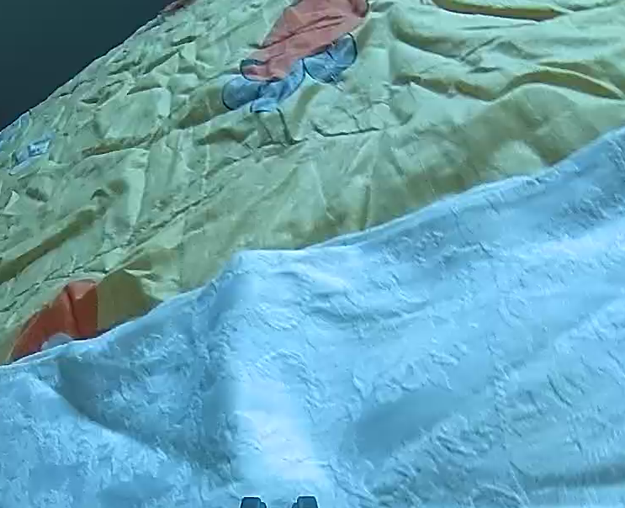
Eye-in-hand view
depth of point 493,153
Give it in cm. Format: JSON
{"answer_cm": 22.4}
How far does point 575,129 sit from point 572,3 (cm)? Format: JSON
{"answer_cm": 9.8}
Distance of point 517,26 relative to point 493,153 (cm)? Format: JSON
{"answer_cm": 9.3}
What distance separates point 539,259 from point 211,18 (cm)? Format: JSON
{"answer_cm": 46.4}
